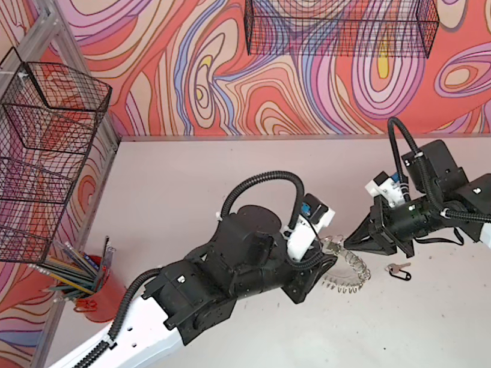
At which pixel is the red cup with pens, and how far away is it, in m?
(75, 272), 0.852 m
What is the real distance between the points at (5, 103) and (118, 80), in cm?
37.6
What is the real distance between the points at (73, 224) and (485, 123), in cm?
113.6
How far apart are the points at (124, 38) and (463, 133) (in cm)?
95.0
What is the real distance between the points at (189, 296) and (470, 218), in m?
0.359
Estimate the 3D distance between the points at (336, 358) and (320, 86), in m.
0.670
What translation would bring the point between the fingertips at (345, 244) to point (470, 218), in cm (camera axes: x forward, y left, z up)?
-18.3, -14.4, 6.0
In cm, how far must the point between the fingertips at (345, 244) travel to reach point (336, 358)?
25.7
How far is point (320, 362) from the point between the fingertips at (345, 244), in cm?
26.9
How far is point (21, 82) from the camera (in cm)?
82.4
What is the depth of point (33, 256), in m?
0.701
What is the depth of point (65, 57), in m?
1.037
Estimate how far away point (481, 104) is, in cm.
122.6
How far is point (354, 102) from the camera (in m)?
1.211
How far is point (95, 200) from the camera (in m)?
1.139
